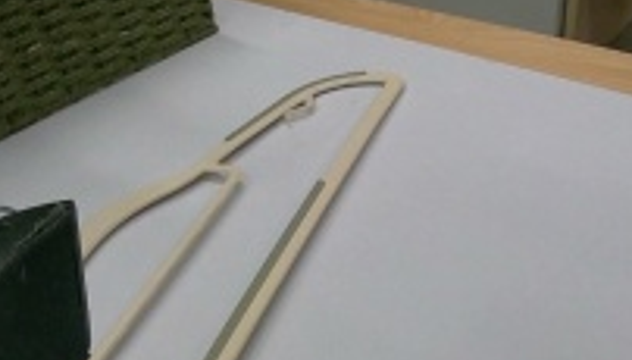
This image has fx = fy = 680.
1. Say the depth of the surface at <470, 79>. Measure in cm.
45.6 centimeters.
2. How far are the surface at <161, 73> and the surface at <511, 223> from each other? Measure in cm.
30.0 centimeters.
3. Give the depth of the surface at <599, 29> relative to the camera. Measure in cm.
163.2 centimeters.
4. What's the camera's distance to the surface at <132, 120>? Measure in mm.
463 millimeters.
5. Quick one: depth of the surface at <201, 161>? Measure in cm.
40.5 centimeters.
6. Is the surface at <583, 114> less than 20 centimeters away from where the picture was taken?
No.
